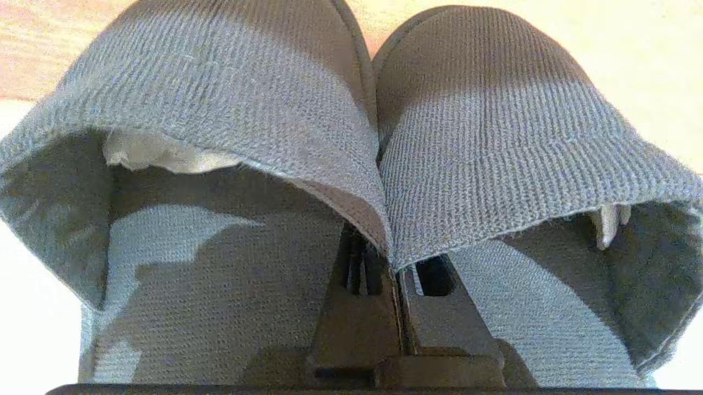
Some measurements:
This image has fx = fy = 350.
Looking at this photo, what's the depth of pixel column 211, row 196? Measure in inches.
approx. 6.2 inches
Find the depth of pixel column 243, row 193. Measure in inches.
approx. 6.4 inches
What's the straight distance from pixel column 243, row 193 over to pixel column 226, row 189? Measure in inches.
approx. 0.3 inches
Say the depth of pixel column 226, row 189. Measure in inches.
approx. 6.3 inches
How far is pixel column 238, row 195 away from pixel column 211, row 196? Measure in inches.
approx. 0.4 inches
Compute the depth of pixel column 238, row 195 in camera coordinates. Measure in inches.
approx. 6.4 inches
